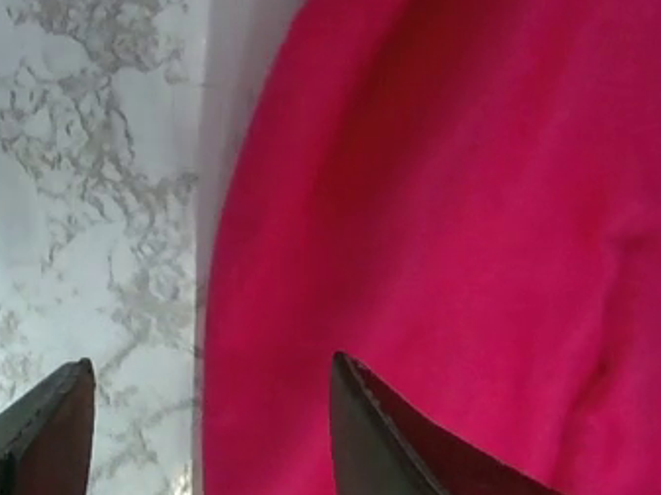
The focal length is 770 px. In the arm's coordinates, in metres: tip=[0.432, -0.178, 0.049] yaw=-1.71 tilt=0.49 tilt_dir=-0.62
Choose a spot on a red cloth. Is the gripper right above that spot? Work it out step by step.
Red cloth: at (556, 61)
Spot straight below the gripper: (169, 288)
Gap right in the image ≈ 0.080 m
Gap up in the image ≈ 0.053 m
Image right, in the arm's axes = (cos(yaw), sin(yaw)) = (cos(-1.71), sin(-1.71)) = (-0.139, -0.990)
Image up, in the arm's axes = (-sin(yaw), cos(yaw)) = (0.990, -0.139)
Move = gap right × image right + gap up × image up = 0.080 × (-0.139, -0.990) + 0.053 × (0.990, -0.139) = (0.041, -0.087) m
Target = tip + move = (0.432, -0.178) + (0.041, -0.087) = (0.473, -0.265) m
Distance to move = √(0.041² + (-0.087)²) = 0.096 m
Lined up (within 0.02 m)? 0.096 ≥ 0.02, so no
